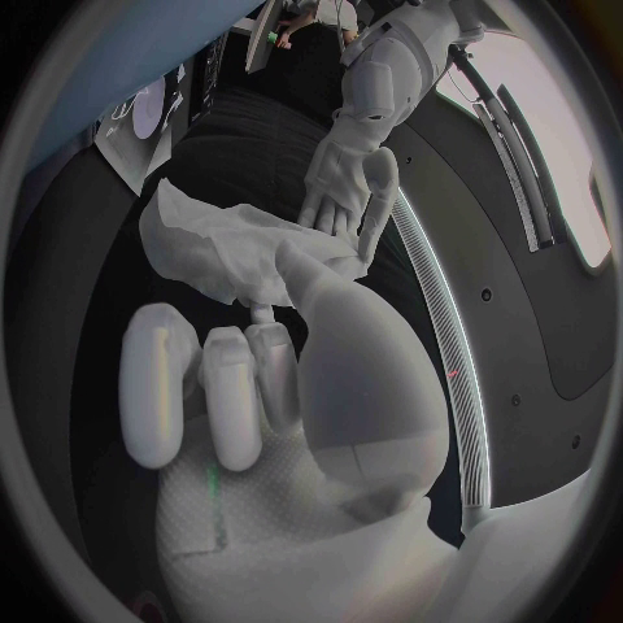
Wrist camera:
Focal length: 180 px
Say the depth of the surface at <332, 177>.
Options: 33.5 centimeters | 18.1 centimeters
18.1 centimeters
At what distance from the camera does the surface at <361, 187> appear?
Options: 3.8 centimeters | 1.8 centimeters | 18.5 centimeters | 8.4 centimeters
18.5 centimeters
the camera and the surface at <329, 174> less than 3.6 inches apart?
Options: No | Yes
No
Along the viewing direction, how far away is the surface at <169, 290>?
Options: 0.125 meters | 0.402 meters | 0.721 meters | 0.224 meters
0.402 meters
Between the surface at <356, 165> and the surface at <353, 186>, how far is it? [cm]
2.1 centimeters
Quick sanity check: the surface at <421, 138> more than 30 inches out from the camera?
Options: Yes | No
Yes
